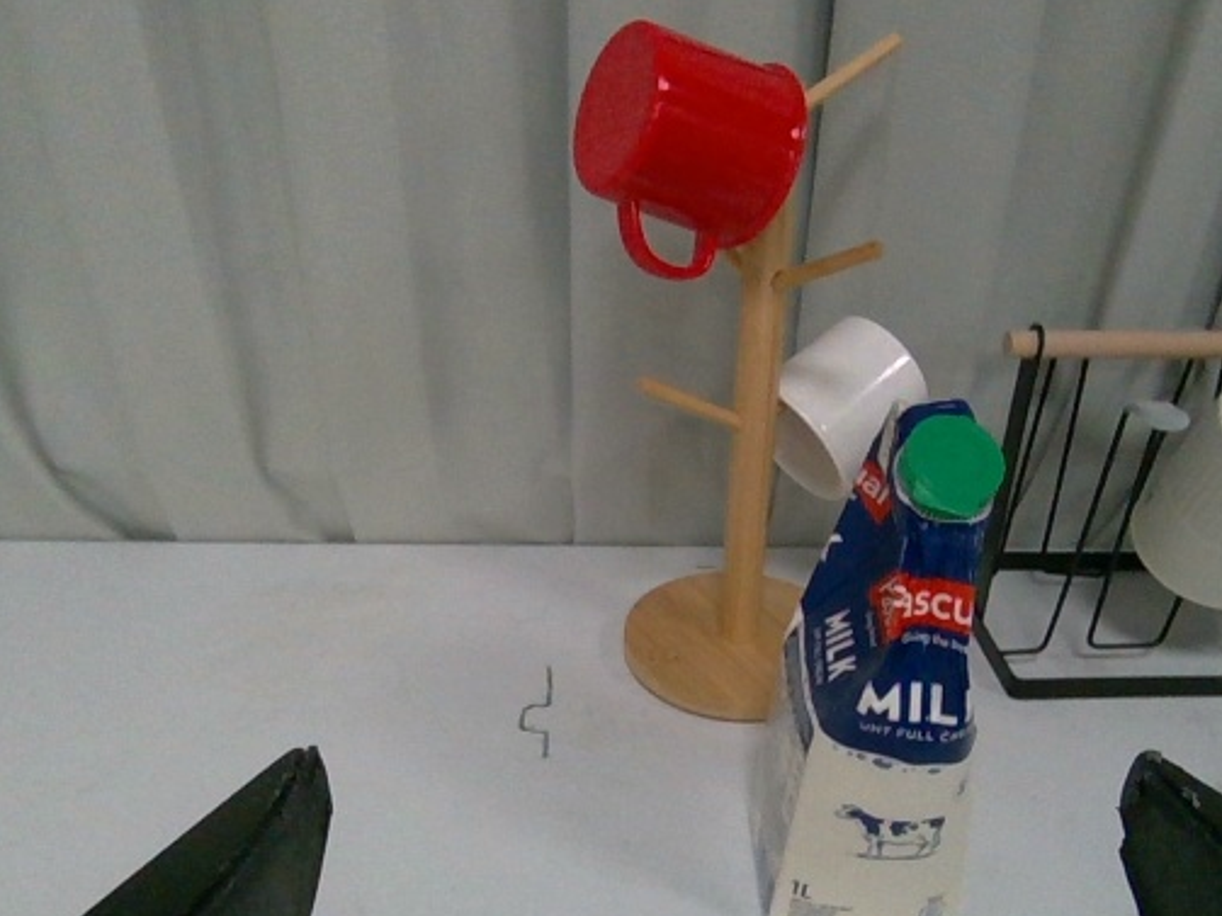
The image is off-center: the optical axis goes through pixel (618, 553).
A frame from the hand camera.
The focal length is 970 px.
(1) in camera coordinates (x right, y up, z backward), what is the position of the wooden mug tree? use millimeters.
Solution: (46, -44, -528)
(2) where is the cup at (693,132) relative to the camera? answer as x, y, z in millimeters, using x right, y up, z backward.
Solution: (27, 153, -352)
